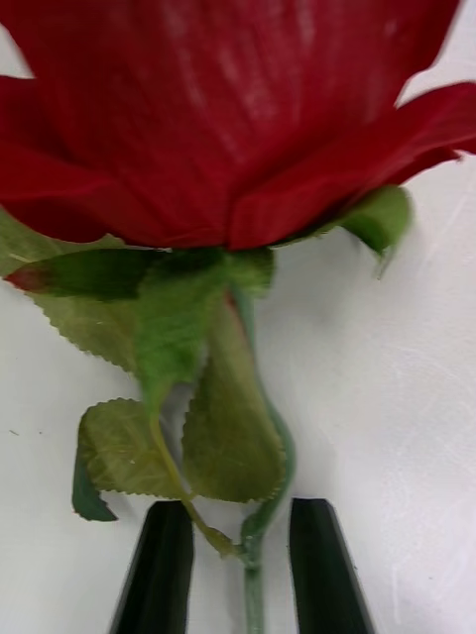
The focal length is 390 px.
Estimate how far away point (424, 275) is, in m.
0.092
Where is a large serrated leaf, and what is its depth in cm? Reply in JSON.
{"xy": [99, 329], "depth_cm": 9.9}
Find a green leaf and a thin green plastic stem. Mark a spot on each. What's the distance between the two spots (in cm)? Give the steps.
Green leaf: pixel (114, 446), depth ≈ 10.2 cm
Thin green plastic stem: pixel (253, 531), depth ≈ 10.6 cm
Gap in the image plane ≈ 4.4 cm
Depth gap = 10.6 - 10.2 = 0.4 cm
Straight-line distance = √(gap in the image plane² + depth gap²) = √(4.4² + 0.4²) = 4.4 cm
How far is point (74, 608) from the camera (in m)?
0.126
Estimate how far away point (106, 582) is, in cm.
12.2
